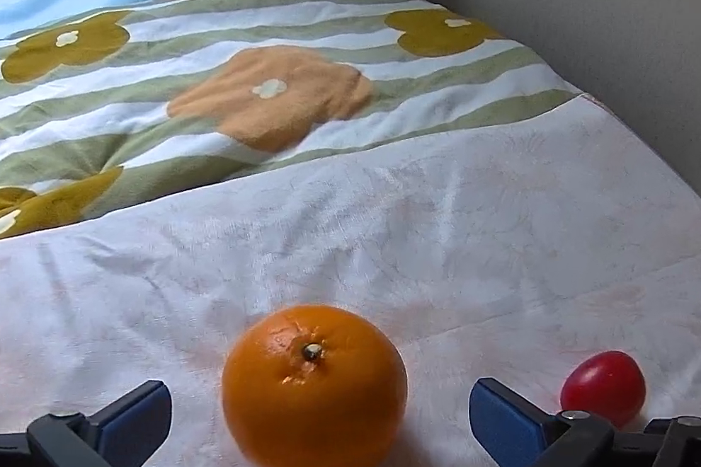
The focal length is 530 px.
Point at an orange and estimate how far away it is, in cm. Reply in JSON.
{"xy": [314, 383], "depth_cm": 14.9}
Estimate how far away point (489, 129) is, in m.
0.330
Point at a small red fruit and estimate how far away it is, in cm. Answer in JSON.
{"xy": [609, 387], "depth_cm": 17.2}
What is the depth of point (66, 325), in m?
0.214
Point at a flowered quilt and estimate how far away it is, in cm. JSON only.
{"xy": [90, 115], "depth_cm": 69.9}
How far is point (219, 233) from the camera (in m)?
0.254
